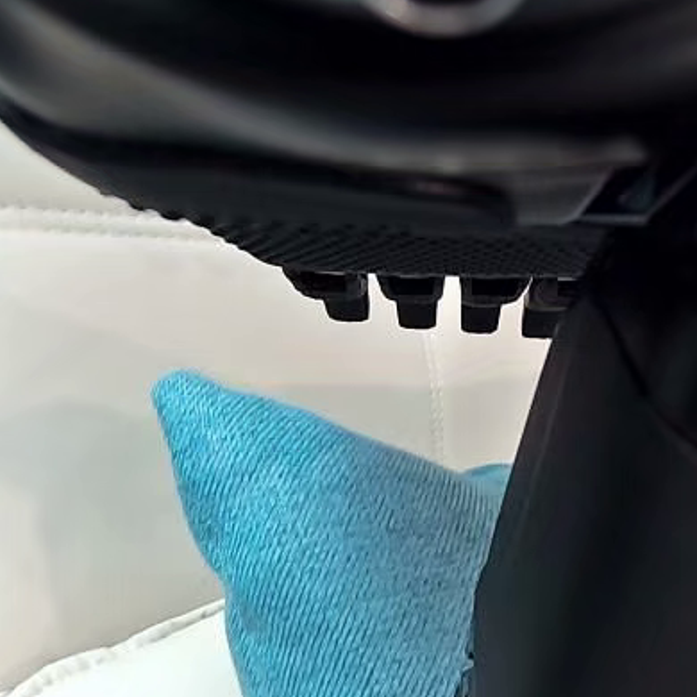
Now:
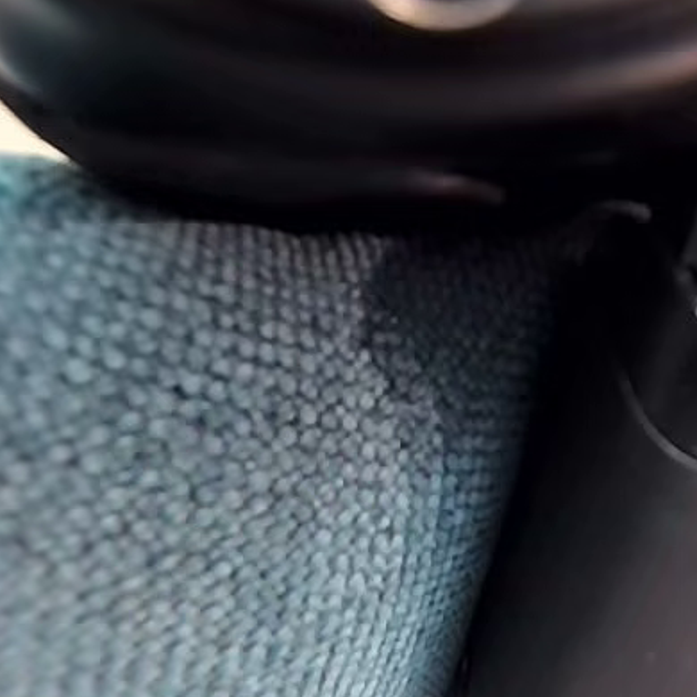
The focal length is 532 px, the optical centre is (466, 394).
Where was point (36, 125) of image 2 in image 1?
on the gripper
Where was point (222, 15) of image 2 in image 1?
on the gripper
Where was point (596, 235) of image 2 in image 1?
moved
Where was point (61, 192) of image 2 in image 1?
moved
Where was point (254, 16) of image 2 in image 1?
on the gripper
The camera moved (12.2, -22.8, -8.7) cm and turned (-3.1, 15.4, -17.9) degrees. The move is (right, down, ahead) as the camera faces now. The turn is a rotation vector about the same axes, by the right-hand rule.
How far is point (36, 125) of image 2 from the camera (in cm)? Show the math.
In image 1: it moves with the camera, so can't triangulate
Estimated depth ≈ 5.2 cm
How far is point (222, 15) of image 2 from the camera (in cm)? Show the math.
In image 1: it moves with the camera, so can't triangulate
Estimated depth ≈ 4.1 cm
